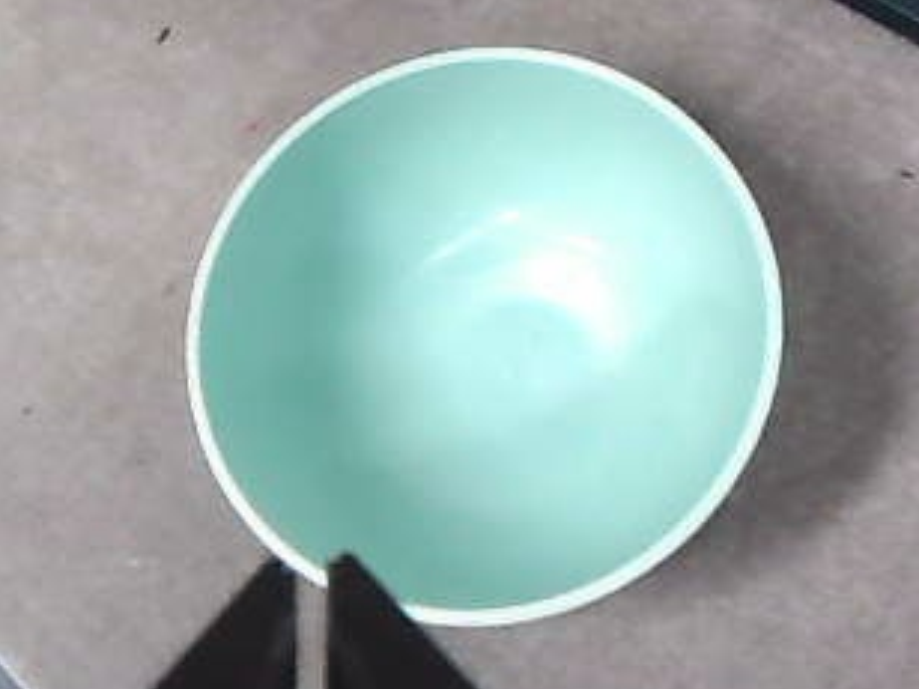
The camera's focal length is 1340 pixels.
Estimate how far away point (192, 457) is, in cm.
34.0
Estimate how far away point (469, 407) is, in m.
0.320
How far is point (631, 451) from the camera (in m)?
0.304
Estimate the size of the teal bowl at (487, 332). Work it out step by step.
Physical size ≈ 12.8 cm
Edge pixels: (186, 338), (780, 338)
Size in pixels = 780 - 186 = 594 px
